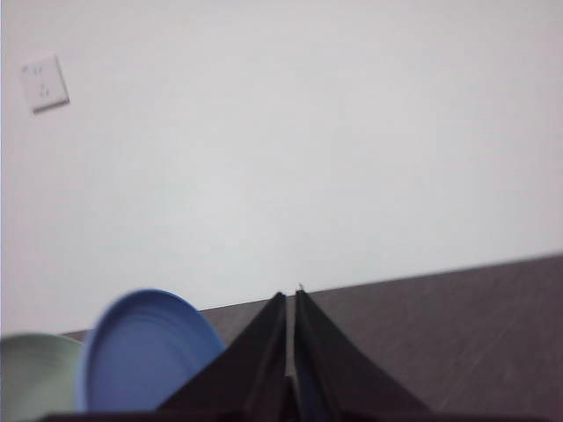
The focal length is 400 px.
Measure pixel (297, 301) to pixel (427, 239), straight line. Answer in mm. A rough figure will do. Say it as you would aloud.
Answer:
six hundred eighty-two millimetres
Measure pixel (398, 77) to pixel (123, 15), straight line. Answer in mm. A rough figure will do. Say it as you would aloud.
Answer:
five hundred twenty-seven millimetres
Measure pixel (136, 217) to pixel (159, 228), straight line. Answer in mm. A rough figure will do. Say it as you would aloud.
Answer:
fifty-three millimetres
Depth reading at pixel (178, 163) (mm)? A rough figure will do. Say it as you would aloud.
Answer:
seven hundred eighty-nine millimetres
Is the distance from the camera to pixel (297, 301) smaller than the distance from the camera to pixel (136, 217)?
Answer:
yep
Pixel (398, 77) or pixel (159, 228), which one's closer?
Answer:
pixel (398, 77)
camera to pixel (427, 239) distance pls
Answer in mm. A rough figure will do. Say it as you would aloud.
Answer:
seven hundred forty-two millimetres
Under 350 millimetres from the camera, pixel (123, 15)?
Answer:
nope
